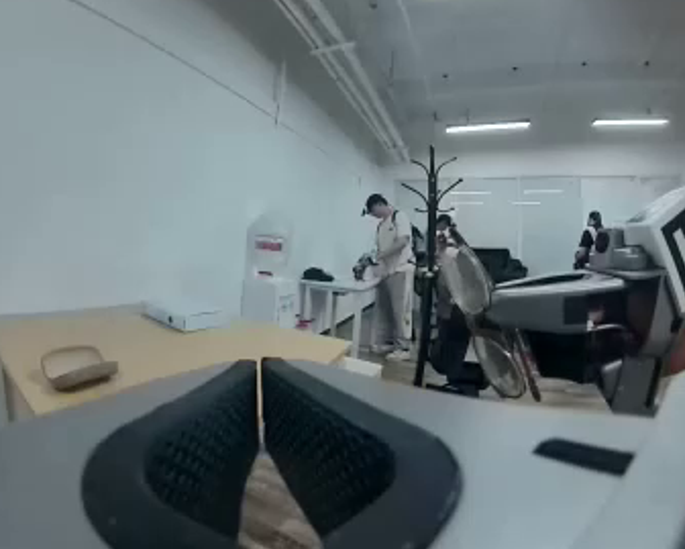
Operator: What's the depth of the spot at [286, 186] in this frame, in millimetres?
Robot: 2625 millimetres
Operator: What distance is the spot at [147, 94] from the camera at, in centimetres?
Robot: 115.7 centimetres
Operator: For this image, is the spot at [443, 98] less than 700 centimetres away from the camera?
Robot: Yes
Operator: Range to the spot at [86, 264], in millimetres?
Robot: 1033 millimetres
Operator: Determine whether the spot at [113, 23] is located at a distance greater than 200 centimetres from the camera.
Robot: No
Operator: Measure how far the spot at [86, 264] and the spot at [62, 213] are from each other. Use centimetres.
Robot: 25.4 centimetres
